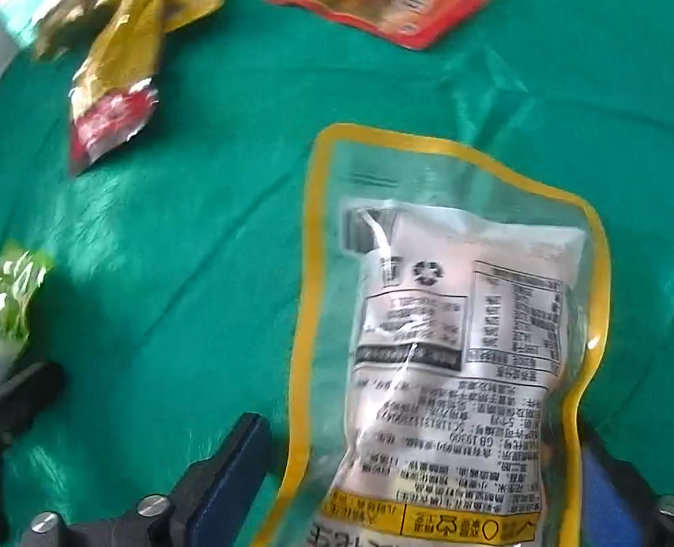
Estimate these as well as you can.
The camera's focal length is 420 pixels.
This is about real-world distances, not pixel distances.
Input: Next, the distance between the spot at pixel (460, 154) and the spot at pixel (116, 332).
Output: 13.0 centimetres
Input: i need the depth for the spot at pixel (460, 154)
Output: 11.3 centimetres
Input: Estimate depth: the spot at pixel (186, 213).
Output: 15.0 centimetres
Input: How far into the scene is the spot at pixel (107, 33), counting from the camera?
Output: 18.0 centimetres
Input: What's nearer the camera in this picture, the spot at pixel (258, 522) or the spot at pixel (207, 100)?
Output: The spot at pixel (258, 522)
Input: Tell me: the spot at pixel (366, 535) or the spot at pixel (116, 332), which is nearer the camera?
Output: The spot at pixel (366, 535)
